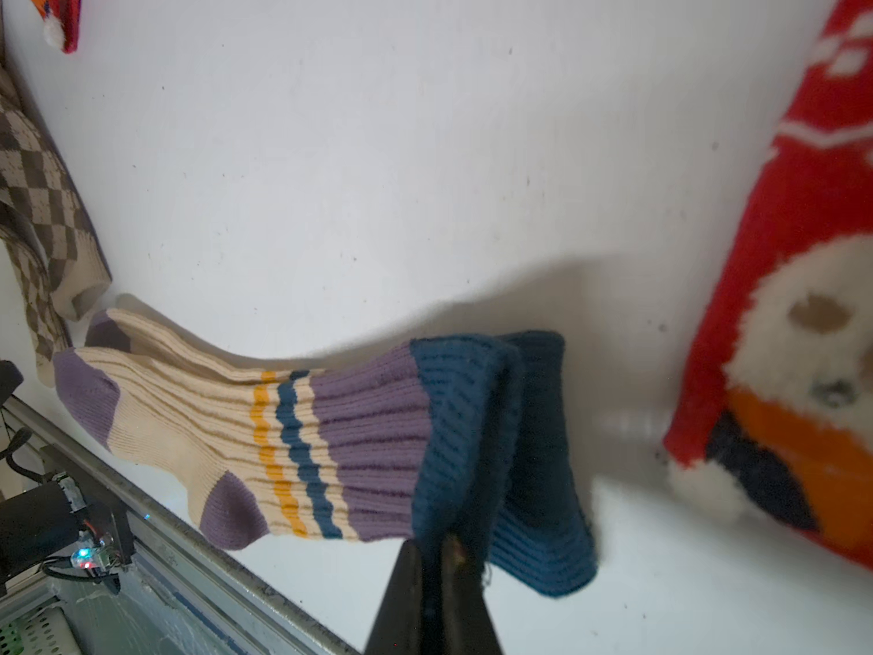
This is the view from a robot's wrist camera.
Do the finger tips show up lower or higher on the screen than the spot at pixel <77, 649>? Higher
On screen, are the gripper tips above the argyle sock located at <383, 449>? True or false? False
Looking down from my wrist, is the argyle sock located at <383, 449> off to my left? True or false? True
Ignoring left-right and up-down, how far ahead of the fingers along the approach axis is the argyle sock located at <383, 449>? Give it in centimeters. 4.6 centimeters
